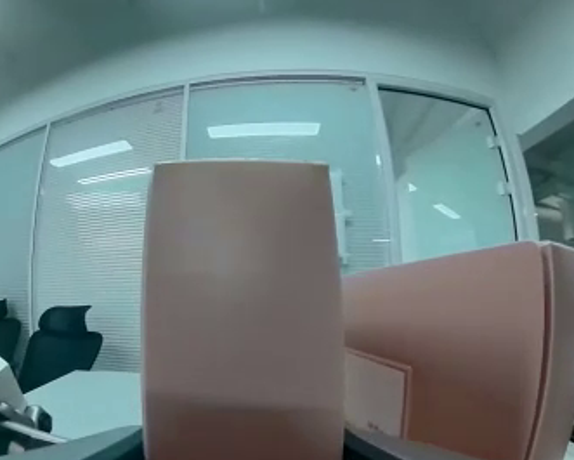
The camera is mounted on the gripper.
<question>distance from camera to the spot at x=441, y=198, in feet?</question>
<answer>5.6 feet</answer>
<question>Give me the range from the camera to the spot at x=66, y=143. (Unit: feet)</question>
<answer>4.9 feet</answer>
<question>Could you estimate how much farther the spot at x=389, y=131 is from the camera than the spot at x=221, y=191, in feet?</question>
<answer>5.3 feet</answer>
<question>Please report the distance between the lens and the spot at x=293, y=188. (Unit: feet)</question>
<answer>0.3 feet</answer>
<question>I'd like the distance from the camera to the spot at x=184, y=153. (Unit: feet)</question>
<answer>4.8 feet</answer>
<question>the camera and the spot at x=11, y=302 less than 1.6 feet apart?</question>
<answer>No</answer>
